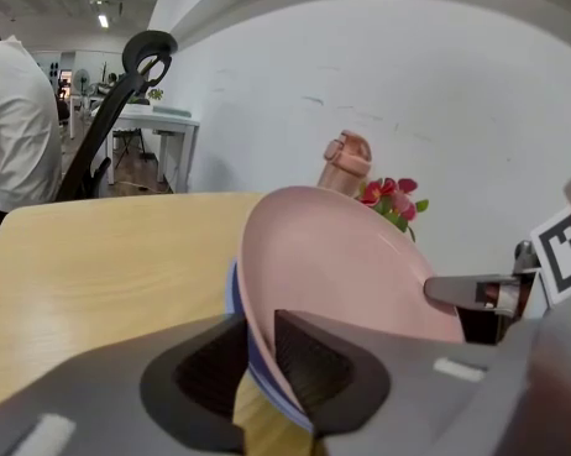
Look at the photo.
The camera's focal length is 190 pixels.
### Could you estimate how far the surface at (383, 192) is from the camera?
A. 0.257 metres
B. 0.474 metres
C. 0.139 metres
A

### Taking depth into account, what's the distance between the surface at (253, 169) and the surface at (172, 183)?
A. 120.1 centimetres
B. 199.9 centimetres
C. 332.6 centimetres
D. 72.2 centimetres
A

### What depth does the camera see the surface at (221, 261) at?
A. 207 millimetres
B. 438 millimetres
A

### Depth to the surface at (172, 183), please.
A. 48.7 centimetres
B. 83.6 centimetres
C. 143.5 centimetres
C

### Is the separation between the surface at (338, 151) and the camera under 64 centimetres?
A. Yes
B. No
A

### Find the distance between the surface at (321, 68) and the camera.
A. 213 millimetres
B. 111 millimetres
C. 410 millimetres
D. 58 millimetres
C

